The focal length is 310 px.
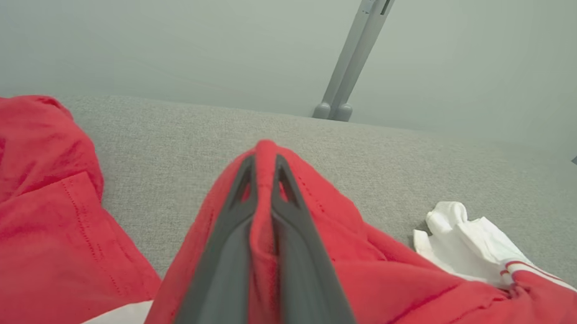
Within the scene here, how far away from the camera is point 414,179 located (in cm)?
38.5

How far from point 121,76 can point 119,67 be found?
0.020 m

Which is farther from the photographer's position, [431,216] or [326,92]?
[326,92]

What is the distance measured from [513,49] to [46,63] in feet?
3.564

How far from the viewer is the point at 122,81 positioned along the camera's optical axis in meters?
0.614

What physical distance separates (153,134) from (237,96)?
40.5cm

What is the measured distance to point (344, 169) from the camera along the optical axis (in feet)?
1.182

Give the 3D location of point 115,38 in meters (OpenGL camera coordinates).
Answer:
(-0.345, 0.248, -0.556)

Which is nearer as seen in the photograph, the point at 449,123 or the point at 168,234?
the point at 168,234

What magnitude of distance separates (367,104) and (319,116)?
133mm

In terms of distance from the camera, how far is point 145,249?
21.7 cm

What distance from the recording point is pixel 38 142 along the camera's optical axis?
0.202 meters

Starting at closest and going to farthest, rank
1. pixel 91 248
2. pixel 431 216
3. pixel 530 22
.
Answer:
1. pixel 91 248
2. pixel 431 216
3. pixel 530 22

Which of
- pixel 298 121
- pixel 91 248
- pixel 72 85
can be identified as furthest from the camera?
pixel 72 85

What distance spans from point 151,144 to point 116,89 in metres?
0.419

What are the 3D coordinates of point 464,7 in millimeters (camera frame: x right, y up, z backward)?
(387, 342, -685)

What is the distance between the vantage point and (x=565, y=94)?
92.4cm

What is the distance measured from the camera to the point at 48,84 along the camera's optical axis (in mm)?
579

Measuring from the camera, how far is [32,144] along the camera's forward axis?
20.0 cm

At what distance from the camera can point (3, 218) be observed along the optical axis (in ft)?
0.555

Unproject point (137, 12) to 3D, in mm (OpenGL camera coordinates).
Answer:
(-289, 289, -536)

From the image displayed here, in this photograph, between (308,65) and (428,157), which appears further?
(308,65)

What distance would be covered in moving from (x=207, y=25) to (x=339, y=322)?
2.072 ft
